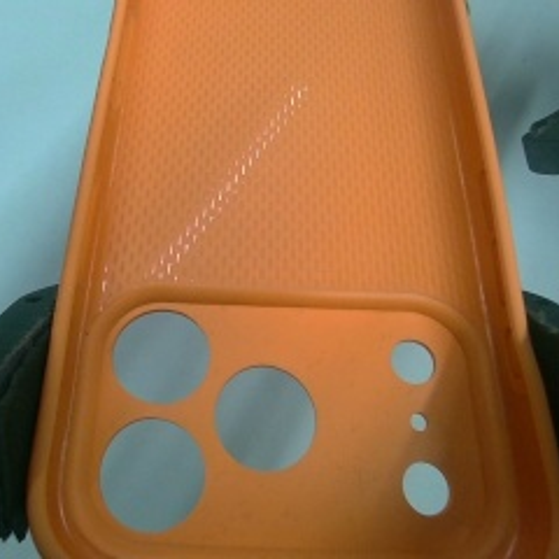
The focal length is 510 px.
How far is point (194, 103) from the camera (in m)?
0.105
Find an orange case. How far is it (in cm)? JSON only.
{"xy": [292, 215], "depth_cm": 9.5}
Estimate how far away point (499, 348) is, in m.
0.085
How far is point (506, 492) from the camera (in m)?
0.076
